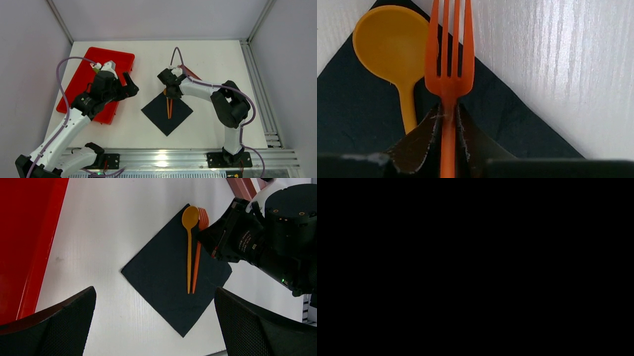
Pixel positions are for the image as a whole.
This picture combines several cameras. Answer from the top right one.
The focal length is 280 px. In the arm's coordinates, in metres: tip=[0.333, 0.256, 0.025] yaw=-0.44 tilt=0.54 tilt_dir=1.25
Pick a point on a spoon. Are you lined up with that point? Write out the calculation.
Spoon: at (392, 46)
Going straight down, the gripper lands at: (448, 111)
Error right in the picture ≈ -0.027 m
Error up in the picture ≈ 0.035 m
Picture right, in the arm's axes = (cos(yaw), sin(yaw)) = (cos(-0.44), sin(-0.44)) = (0.905, -0.426)
Picture up, in the arm's axes = (-sin(yaw), cos(yaw)) = (0.426, 0.905)
Move = error right × picture right + error up × picture up = -0.027 × (0.905, -0.426) + 0.035 × (0.426, 0.905) = (-0.010, 0.043) m
New position = tip + move = (0.333, 0.256) + (-0.010, 0.043) = (0.323, 0.299) m
Length of the move = √((-0.010)² + 0.043²) = 0.044 m
Lined up (within 0.02 m)? 0.044 ≥ 0.02, so no
